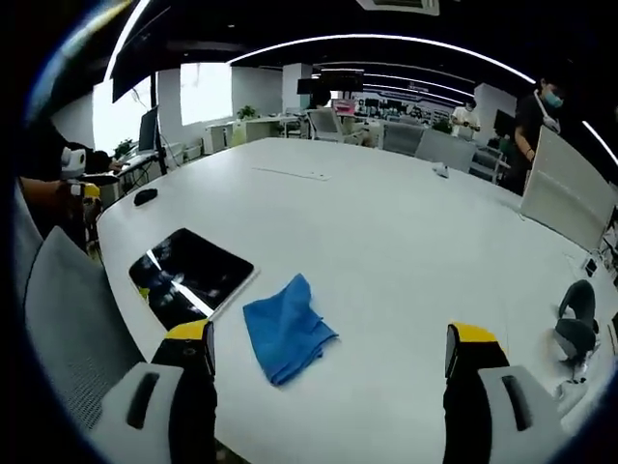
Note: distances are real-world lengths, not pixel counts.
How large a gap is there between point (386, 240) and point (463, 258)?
0.528 ft

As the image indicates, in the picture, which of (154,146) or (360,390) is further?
(154,146)

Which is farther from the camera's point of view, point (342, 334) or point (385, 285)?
point (385, 285)

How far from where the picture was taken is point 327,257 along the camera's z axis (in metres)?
0.314

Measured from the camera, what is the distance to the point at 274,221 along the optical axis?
1.301 feet

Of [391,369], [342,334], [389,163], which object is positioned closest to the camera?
[391,369]

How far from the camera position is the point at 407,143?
1.479 metres

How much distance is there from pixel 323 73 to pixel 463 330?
335.9 cm

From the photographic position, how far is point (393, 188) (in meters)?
0.562

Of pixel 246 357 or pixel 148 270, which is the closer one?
pixel 246 357

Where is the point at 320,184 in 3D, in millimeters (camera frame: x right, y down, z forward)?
(5, -141, 564)

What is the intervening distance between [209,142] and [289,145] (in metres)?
4.148

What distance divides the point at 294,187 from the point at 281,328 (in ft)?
1.371

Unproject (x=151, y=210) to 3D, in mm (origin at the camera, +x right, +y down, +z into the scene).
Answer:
(-496, -70, 448)

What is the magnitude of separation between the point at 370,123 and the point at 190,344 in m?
3.328

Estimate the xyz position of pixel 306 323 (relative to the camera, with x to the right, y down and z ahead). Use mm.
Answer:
(-13, 98, 208)

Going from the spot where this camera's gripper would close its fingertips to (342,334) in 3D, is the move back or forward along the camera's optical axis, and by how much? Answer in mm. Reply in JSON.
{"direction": "forward", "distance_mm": 78}

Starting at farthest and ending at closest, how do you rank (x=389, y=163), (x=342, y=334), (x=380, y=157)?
(x=380, y=157) > (x=389, y=163) > (x=342, y=334)

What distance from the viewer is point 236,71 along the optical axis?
3.997m

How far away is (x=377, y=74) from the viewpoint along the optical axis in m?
4.678

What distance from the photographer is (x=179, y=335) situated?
75 mm

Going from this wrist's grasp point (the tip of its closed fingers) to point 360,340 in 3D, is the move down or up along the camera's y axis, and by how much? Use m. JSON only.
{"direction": "down", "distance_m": 0.062}

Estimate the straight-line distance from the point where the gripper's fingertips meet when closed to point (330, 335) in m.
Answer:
0.089

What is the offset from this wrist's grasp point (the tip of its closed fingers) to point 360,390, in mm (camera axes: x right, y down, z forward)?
(30, 96, 24)

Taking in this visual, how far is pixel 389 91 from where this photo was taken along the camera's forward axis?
4.864 m

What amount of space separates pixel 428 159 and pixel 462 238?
50.39 inches

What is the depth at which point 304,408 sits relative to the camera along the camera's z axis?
137 millimetres
